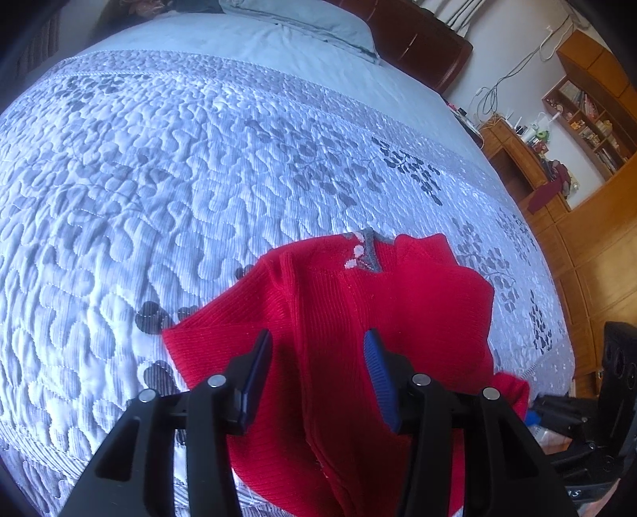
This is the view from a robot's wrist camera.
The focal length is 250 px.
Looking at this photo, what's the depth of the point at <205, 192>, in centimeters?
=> 19.2 cm.
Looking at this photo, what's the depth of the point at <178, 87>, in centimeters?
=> 23.7 cm.
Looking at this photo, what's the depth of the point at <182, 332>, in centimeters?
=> 11.7 cm.
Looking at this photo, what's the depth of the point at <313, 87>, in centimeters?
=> 42.3 cm.
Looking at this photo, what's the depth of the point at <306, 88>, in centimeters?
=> 40.9 cm.
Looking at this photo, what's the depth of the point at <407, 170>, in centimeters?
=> 41.3 cm.
